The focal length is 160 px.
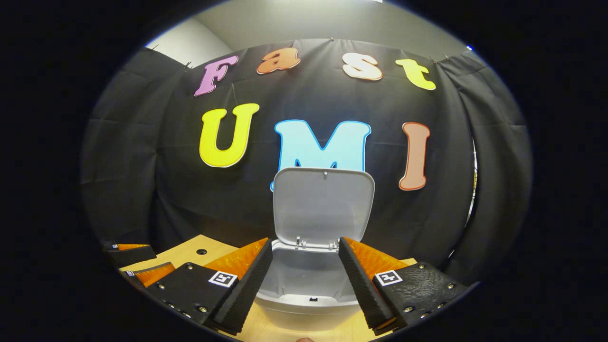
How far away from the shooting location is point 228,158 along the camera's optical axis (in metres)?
0.537

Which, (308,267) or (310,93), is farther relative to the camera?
(310,93)

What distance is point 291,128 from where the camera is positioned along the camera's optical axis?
0.505 m

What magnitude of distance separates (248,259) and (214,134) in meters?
0.635

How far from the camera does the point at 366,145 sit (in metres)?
0.482

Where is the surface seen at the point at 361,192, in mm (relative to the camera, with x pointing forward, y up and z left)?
(268, -36, -103)

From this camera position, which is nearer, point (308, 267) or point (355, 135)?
point (308, 267)

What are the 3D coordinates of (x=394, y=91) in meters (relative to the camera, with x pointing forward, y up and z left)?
(0.457, 0.392, -0.362)

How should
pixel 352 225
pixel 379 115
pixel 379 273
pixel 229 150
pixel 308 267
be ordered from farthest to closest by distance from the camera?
pixel 229 150 > pixel 379 115 > pixel 308 267 > pixel 352 225 > pixel 379 273

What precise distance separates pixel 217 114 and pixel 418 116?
868 millimetres

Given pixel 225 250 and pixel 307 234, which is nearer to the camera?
pixel 307 234

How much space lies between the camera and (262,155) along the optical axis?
1.753 ft

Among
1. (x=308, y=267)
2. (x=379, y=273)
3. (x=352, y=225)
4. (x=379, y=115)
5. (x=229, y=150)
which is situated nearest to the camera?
(x=379, y=273)

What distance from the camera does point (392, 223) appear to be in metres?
0.512

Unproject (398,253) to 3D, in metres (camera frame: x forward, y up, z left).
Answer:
(0.521, -0.416, -0.432)

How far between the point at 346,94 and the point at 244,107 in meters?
0.413

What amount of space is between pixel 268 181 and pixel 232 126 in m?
0.304

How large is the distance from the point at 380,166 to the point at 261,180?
0.430 meters

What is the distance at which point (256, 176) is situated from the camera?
543mm

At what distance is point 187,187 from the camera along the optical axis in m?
0.592

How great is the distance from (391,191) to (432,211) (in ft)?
0.877

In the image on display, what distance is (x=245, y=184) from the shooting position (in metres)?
0.551

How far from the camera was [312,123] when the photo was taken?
50.4cm
